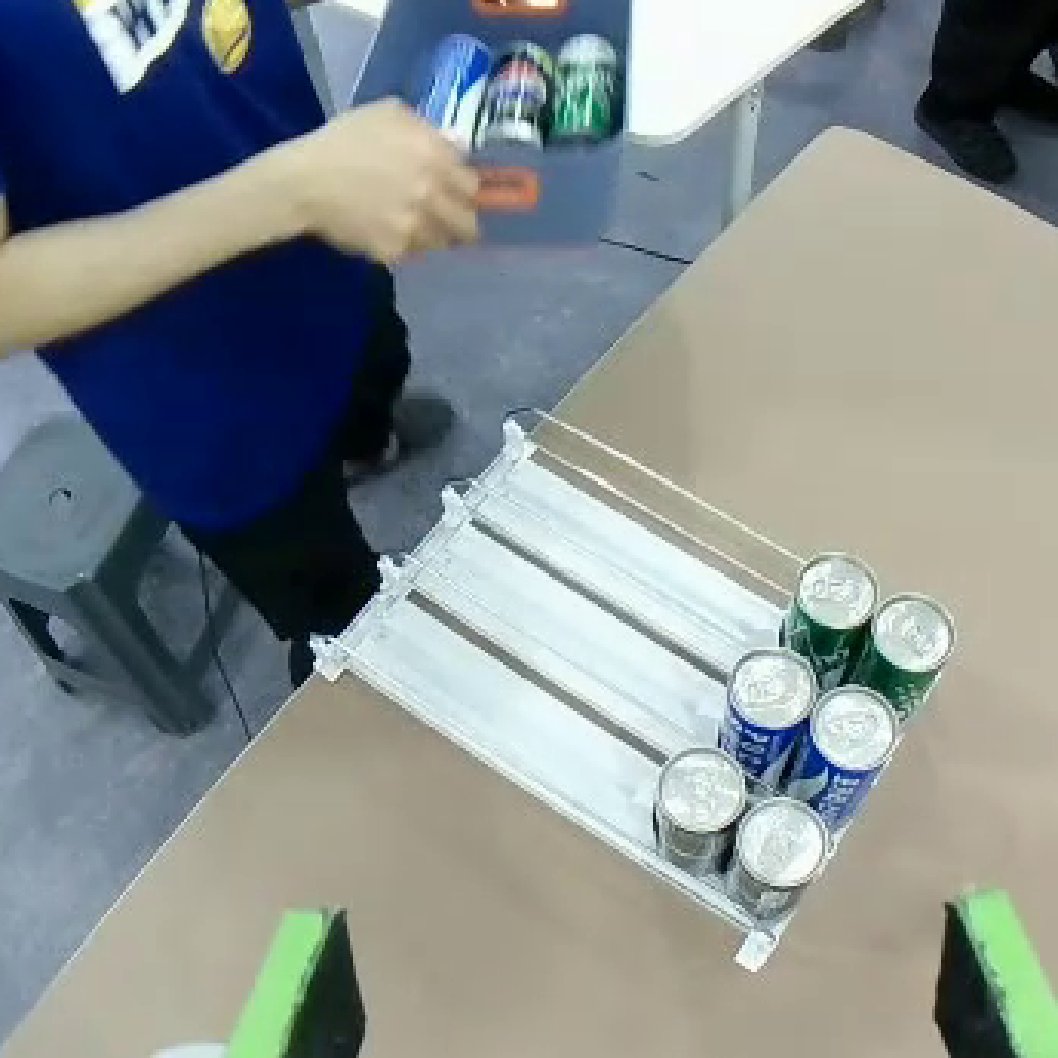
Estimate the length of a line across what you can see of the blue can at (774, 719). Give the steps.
True size: about 4.5 cm
Opposite edges: (728, 706), (804, 728)
Size in the image = sqrt((804 - 728)^2 + (728 - 706)^2) = 79 px
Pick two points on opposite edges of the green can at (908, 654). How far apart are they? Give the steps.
True size: about 4.8 cm
Opposite edges: (868, 635), (940, 670)
Size in the image = sqrt((940 - 868)^2 + (670 - 635)^2) = 80 px
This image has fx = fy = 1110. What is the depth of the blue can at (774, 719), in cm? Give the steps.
Depth = focal length * true size / size in the image = 1110 * 4.5 / 79 = 63.2 cm
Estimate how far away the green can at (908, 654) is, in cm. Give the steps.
Depth = focal length * true size / size in the image = 1110 * 4.8 / 80 = 66.6 cm
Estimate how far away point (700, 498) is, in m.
0.852
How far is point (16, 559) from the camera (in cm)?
134.6
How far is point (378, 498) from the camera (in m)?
1.903
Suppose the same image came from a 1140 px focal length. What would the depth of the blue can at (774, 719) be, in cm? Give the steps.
Depth = focal length * true size / size in the image = 1140 * 4.5 / 79 = 64.9 cm
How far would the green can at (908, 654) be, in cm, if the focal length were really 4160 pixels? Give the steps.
Depth = focal length * true size / size in the image = 4160 * 4.8 / 80 = 249.6 cm
